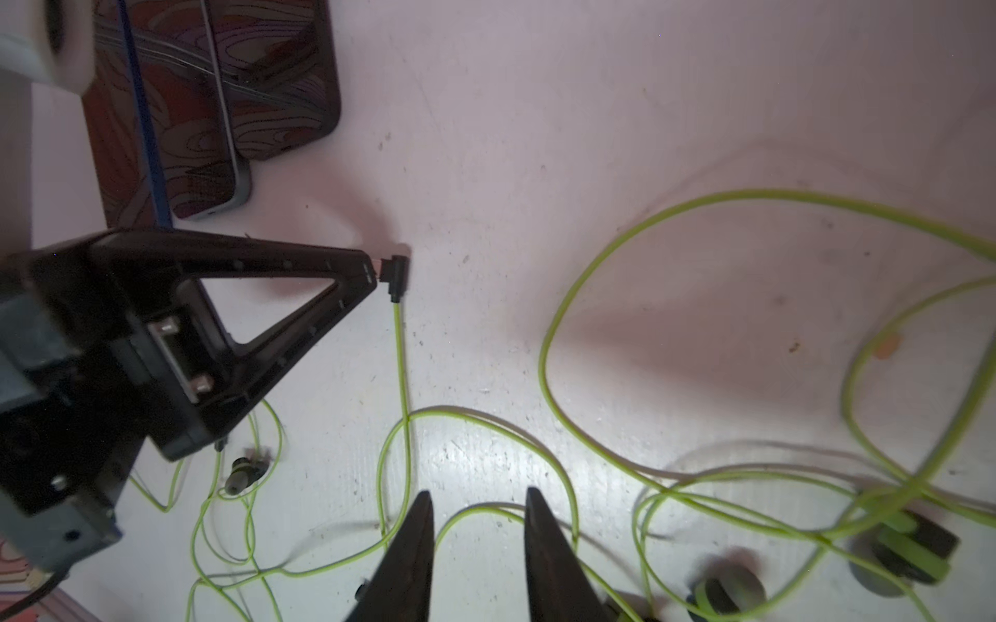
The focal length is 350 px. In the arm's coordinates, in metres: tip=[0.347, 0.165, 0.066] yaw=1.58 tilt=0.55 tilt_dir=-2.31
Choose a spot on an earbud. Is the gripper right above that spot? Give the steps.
Earbud: at (731, 592)
Going straight down, the gripper lands at: (538, 426)
Offset right in the picture ≈ 0.070 m
Offset up in the picture ≈ -0.042 m
Picture right, in the arm's axes = (cos(yaw), sin(yaw)) = (cos(1.58), sin(1.58)) = (-0.009, 1.000)
Picture up, in the arm's axes = (-sin(yaw), cos(yaw)) = (-1.000, -0.009)
Move = offset right · picture right + offset up · picture up = 0.070 · (-0.009, 1.000) + (-0.042) · (-1.000, -0.009) = (0.041, 0.070) m
Goal = tip + move = (0.347, 0.165) + (0.041, 0.070) = (0.388, 0.235) m
Length of the move = √(0.041² + 0.070²) = 0.081 m
Lined up (within 0.02 m)? 0.081 ≥ 0.02, so no
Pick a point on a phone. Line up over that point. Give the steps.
Phone: at (205, 169)
Going straight down, the gripper lands at: (538, 426)
Offset right in the picture ≈ -0.199 m
Offset up in the picture ≈ 0.116 m
Picture right, in the arm's axes = (cos(yaw), sin(yaw)) = (cos(1.58), sin(1.58)) = (-0.009, 1.000)
Picture up, in the arm's axes = (-sin(yaw), cos(yaw)) = (-1.000, -0.009)
Move = offset right · picture right + offset up · picture up = -0.199 · (-0.009, 1.000) + 0.116 · (-1.000, -0.009) = (-0.114, -0.200) m
Goal = tip + move = (0.347, 0.165) + (-0.114, -0.200) = (0.233, -0.035) m
Length of the move = √((-0.114)² + (-0.200)²) = 0.230 m
Lined up already (within 0.02 m)? 0.230 ≥ 0.02, so no
